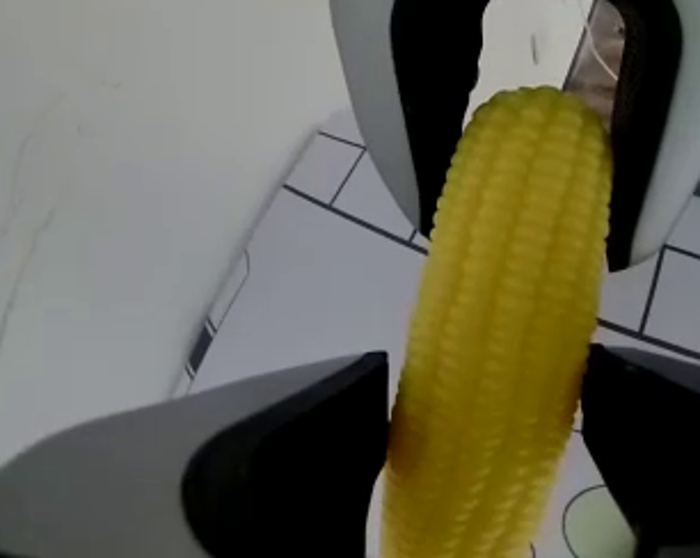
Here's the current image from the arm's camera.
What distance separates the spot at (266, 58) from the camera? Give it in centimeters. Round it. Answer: 21 centimeters
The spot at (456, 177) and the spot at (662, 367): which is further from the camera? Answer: The spot at (456, 177)
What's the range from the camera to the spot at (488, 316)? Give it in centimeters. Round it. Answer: 7 centimeters
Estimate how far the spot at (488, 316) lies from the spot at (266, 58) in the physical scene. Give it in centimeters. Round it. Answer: 22 centimeters
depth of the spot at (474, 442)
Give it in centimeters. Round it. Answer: 7 centimeters
